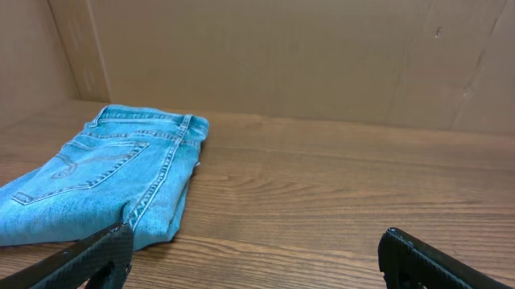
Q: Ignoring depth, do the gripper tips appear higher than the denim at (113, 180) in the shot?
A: no
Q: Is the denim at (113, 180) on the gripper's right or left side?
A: left
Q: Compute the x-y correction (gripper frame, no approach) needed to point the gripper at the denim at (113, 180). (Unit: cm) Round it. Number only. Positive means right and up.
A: (-17, -10)
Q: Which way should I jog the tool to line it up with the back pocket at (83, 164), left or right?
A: left
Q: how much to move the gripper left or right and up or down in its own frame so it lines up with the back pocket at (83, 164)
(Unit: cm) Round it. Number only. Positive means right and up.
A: (-22, -10)
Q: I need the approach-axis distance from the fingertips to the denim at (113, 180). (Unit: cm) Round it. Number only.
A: 19
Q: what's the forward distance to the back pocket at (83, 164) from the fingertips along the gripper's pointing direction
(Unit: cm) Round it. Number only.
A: 21
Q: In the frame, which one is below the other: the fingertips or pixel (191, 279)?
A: pixel (191, 279)
